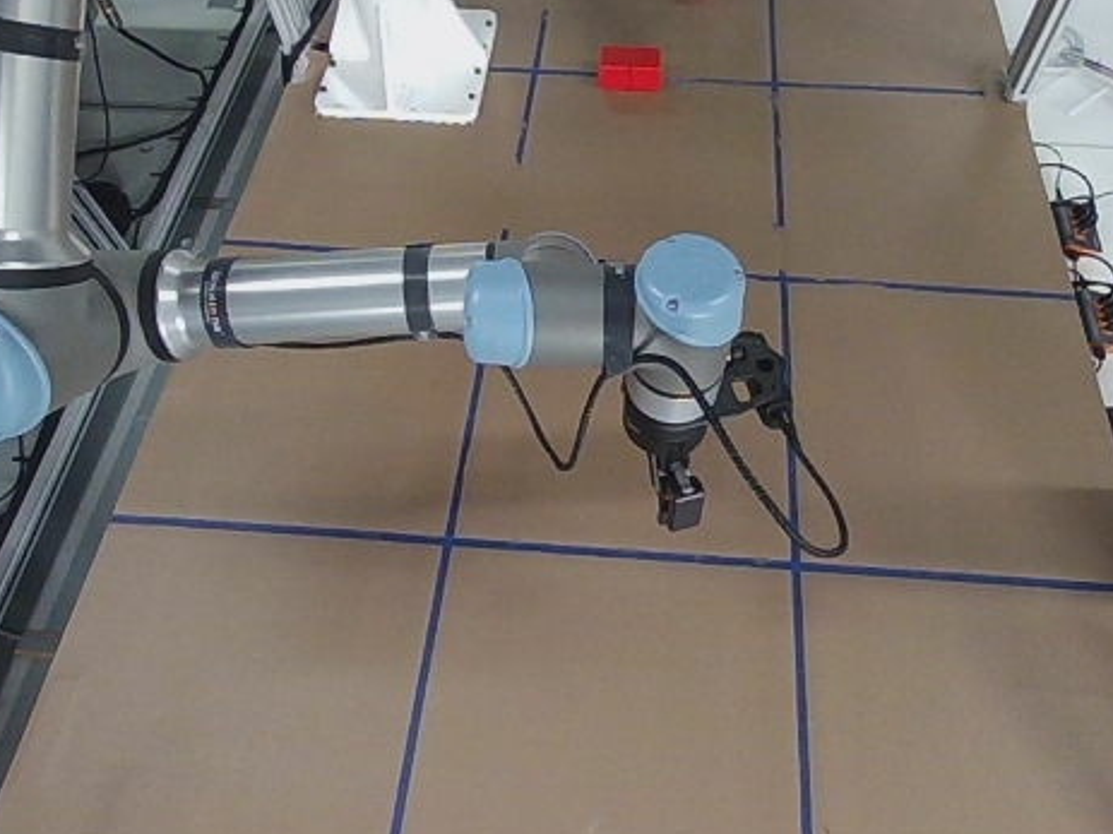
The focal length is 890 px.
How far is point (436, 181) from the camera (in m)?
1.34
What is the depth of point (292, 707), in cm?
92.0
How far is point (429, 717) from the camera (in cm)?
91.7
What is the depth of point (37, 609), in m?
1.80
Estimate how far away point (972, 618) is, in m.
0.98
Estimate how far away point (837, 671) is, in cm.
94.1
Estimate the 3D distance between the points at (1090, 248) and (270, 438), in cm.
122.0
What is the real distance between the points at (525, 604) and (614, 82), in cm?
83.6
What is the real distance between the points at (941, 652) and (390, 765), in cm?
58.6
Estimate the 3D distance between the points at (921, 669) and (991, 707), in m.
0.07
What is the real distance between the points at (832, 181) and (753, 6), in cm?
42.2
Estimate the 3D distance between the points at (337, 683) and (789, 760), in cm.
47.3
